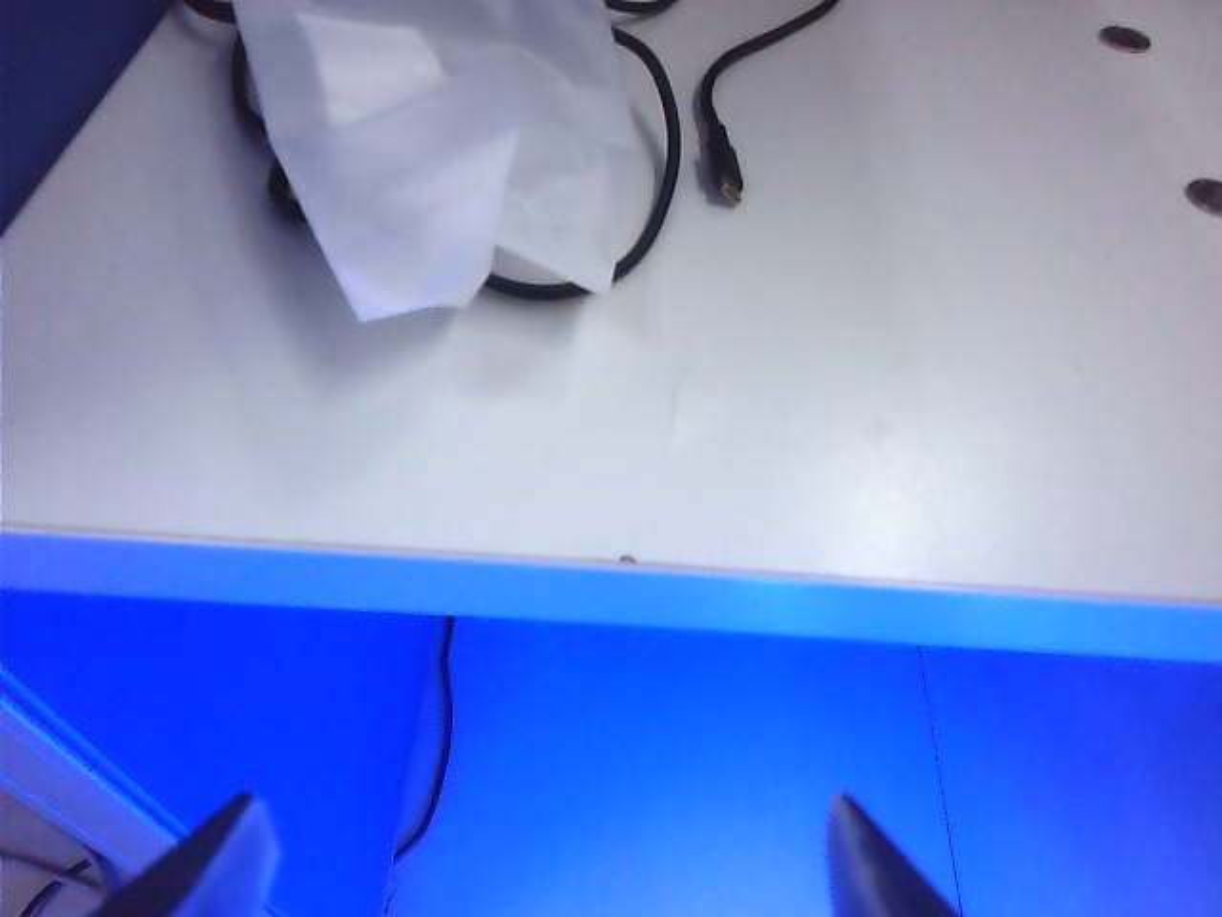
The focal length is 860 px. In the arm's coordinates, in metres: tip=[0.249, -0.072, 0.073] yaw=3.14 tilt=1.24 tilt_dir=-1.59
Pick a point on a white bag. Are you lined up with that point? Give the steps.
White bag: at (440, 146)
Spot straight below the gripper: below the image
Error right in the image ≈ -0.036 m
Error up in the image ≈ 0.158 m
Image right, in the arm's axes = (cos(yaw), sin(yaw)) = (cos(3.14), sin(3.14)) = (-1.000, 0.002)
Image up, in the arm's axes = (-sin(yaw), cos(yaw)) = (-0.002, -1.000)
Move = error right × image right + error up × image up = -0.036 × (-1.000, 0.002) + 0.158 × (-0.002, -1.000) = (0.036, -0.158) m
Target = tip + move = (0.249, -0.072) + (0.036, -0.158) = (0.285, -0.230) m
Distance to move = √(0.036² + (-0.158)²) = 0.162 m
Lined up (within 0.02 m)? 0.162 ≥ 0.02, so no
